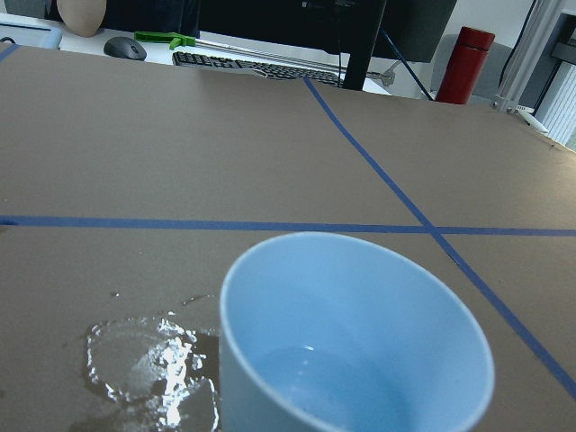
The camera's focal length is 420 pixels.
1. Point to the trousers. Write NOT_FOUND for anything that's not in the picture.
NOT_FOUND
2. Is the blue cup at (355, 334) or is point (538, 276) the farther one from the camera? Write NOT_FOUND for anything that's not in the picture.
point (538, 276)
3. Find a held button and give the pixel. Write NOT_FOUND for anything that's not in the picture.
NOT_FOUND
